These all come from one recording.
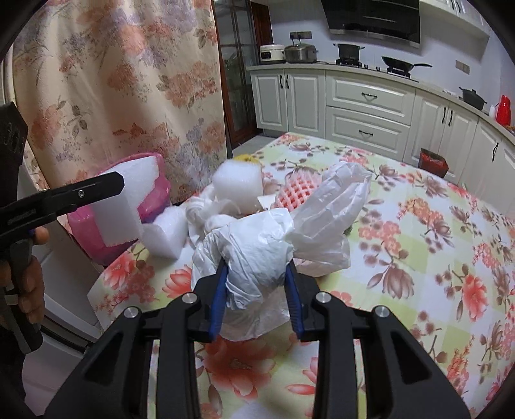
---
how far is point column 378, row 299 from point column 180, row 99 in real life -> 25.8 in.
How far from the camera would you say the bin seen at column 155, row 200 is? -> 12.6 in.
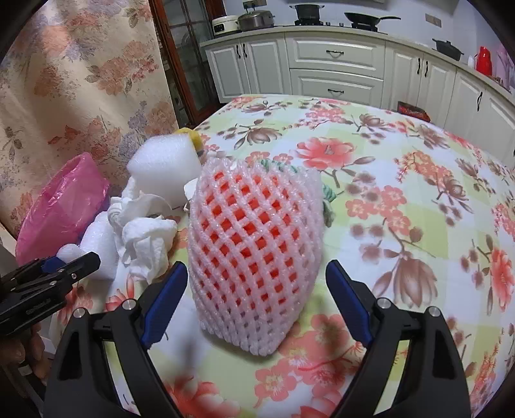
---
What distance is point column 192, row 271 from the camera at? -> 4.2 in.
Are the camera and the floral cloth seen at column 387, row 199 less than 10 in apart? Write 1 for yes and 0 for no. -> 1
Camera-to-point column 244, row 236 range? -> 3.6 in.
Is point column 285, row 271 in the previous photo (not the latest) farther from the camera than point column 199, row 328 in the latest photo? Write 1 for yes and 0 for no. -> 0
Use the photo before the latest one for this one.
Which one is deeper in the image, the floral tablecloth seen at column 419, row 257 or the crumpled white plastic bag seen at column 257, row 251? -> The floral tablecloth.
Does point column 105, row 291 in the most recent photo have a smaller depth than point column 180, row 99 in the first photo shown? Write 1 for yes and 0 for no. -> 1
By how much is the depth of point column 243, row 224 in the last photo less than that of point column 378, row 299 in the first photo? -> 3.4 in.
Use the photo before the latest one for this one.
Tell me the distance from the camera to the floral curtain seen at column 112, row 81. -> 12.1 in.
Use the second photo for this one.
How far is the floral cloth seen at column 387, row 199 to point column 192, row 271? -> 7.3 in.
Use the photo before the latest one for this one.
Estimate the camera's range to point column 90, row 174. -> 14.6 in.
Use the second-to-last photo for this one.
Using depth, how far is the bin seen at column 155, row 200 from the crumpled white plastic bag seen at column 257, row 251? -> 11.4 in.
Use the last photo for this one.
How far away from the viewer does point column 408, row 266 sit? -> 4.9 in.
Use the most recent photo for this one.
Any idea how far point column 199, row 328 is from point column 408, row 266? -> 6.9 in.
